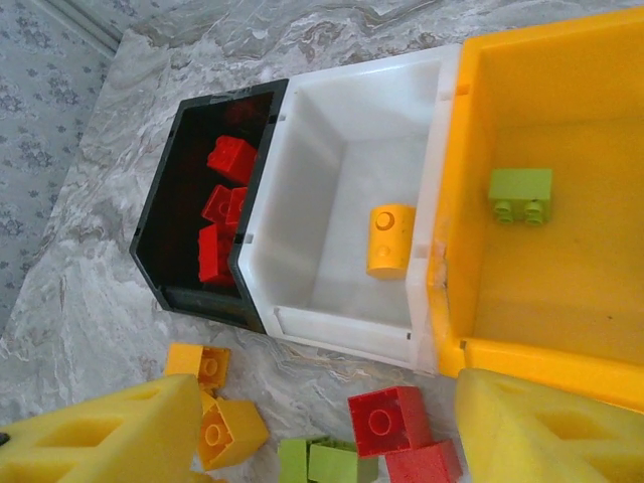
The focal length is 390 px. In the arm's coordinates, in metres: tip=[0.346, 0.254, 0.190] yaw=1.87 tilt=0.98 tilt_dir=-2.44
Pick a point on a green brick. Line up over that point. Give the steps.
Green brick: at (520, 193)
Where the gripper would land: (475, 405)
Error right in the picture ≈ 0.049 m
Error up in the picture ≈ 0.106 m
Picture right, in the arm's axes = (cos(yaw), sin(yaw)) = (cos(1.87), sin(1.87)) = (-0.295, 0.956)
Picture up, in the arm's axes = (-sin(yaw), cos(yaw)) = (-0.956, -0.295)
Move = error right × picture right + error up × picture up = 0.049 × (-0.295, 0.956) + 0.106 × (-0.956, -0.295) = (-0.116, 0.016) m
Target = tip + move = (0.346, 0.254) + (-0.116, 0.016) = (0.230, 0.270) m
Distance to move = √((-0.116)² + 0.016²) = 0.117 m
Lined up before moving (within 0.02 m)? 0.117 ≥ 0.02, so no
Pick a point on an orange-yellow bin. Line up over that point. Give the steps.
Orange-yellow bin: at (564, 272)
Where the gripper would land: (475, 405)
Error right in the picture ≈ 0.061 m
Error up in the picture ≈ 0.068 m
Picture right, in the arm's axes = (cos(yaw), sin(yaw)) = (cos(1.87), sin(1.87)) = (-0.295, 0.956)
Picture up, in the arm's axes = (-sin(yaw), cos(yaw)) = (-0.956, -0.295)
Move = error right × picture right + error up × picture up = 0.061 × (-0.295, 0.956) + 0.068 × (-0.956, -0.295) = (-0.083, 0.038) m
Target = tip + move = (0.346, 0.254) + (-0.083, 0.038) = (0.263, 0.292) m
Distance to move = √((-0.083)² + 0.038²) = 0.091 m
Lined up before moving (within 0.02 m)? 0.091 ≥ 0.02, so no
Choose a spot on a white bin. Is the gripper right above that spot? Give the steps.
White bin: at (322, 152)
Where the gripper would land: (475, 405)
Error right in the picture ≈ -0.076 m
Error up in the picture ≈ 0.182 m
Picture right, in the arm's axes = (cos(yaw), sin(yaw)) = (cos(1.87), sin(1.87)) = (-0.295, 0.956)
Picture up, in the arm's axes = (-sin(yaw), cos(yaw)) = (-0.956, -0.295)
Move = error right × picture right + error up × picture up = -0.076 × (-0.295, 0.956) + 0.182 × (-0.956, -0.295) = (-0.152, -0.126) m
Target = tip + move = (0.346, 0.254) + (-0.152, -0.126) = (0.194, 0.128) m
Distance to move = √((-0.152)² + (-0.126)²) = 0.197 m
Lined up (within 0.02 m)? 0.197 ≥ 0.02, so no
